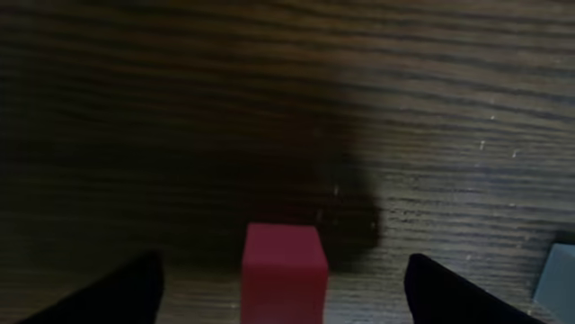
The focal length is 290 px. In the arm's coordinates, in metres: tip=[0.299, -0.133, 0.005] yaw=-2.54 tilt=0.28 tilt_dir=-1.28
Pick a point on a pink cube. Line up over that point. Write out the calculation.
Pink cube: at (283, 271)
Where the gripper would land: (281, 270)
Offset right in the image ≈ 0.000 m
Offset up in the image ≈ 0.010 m
Image right, in the arm's axes = (cos(yaw), sin(yaw)) = (cos(-2.54), sin(-2.54)) = (-0.824, -0.566)
Image up, in the arm's axes = (-sin(yaw), cos(yaw)) = (0.566, -0.824)
Move = offset right * image right + offset up * image up = 0.000 * (-0.824, -0.566) + 0.010 * (0.566, -0.824) = (0.006, -0.008) m
Target = tip + move = (0.299, -0.133) + (0.006, -0.008) = (0.305, -0.141) m
Distance to move = sqrt(0.006^2 + (-0.008)^2) = 0.010 m
Lined up already (within 0.02 m)? 0.010 < 0.02, so yes
